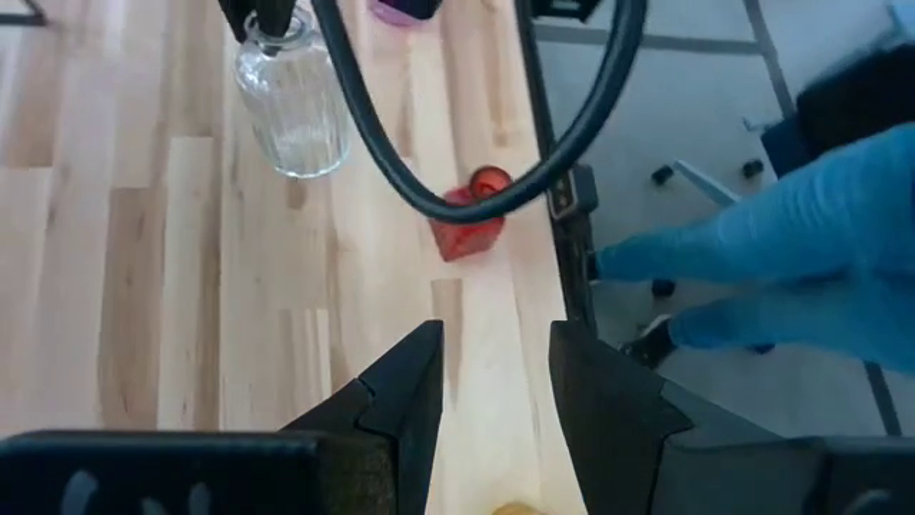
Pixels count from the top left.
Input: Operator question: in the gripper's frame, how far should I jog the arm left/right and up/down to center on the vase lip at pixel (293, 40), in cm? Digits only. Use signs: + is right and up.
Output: -9.8, 8.2
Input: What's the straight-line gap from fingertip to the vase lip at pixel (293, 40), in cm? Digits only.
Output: 21.2
